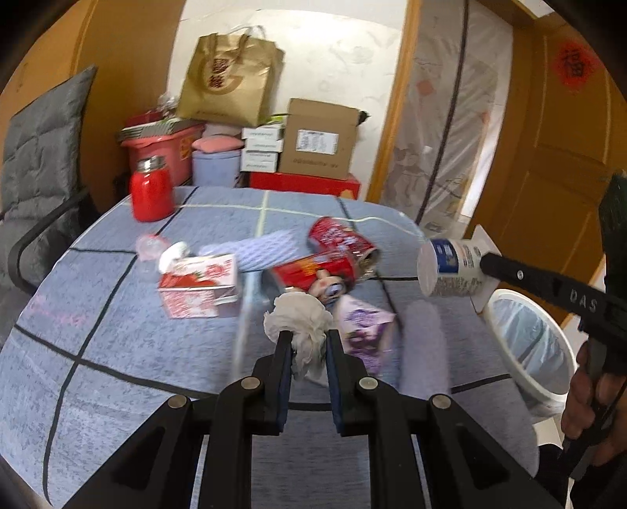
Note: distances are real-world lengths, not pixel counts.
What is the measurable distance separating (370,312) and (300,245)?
165mm

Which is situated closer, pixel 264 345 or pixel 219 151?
pixel 264 345

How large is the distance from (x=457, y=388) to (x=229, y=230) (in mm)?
345

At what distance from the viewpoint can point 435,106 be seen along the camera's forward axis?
36.97 inches

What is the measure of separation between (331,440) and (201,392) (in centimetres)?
9.8

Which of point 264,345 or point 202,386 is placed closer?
point 202,386

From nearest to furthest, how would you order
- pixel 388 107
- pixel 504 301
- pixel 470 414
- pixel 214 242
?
pixel 470 414 < pixel 214 242 < pixel 504 301 < pixel 388 107

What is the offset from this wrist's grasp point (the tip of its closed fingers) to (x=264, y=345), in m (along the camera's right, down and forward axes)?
(-0.038, 0.025, 0.062)

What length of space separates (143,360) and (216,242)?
0.189 m

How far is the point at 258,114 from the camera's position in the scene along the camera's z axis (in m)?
0.627

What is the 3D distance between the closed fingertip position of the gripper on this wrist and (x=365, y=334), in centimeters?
6.4

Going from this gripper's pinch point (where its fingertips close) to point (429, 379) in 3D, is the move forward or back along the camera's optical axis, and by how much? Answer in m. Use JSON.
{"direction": "forward", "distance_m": 0.021}

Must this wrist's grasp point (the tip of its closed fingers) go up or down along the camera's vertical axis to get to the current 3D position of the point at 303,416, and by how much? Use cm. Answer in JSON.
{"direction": "down", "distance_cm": 6.5}

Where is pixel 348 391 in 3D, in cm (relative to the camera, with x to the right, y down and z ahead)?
(1.3, 4.0, 7.5)

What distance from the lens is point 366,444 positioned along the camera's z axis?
13.3cm

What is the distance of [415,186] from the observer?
1.241 metres

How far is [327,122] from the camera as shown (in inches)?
26.56

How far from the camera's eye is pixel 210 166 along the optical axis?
2.330ft

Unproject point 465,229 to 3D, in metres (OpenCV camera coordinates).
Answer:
(1.064, -0.308, 1.389)

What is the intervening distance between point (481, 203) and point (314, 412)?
1606 mm

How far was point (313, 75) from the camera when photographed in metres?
0.697

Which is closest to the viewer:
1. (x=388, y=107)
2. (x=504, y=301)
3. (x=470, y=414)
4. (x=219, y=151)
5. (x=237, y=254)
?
(x=470, y=414)

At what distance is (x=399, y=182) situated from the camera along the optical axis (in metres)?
1.231

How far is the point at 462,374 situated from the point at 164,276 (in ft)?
0.982

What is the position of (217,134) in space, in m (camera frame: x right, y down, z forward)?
(-0.351, -0.527, 0.747)

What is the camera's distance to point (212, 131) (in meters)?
0.804
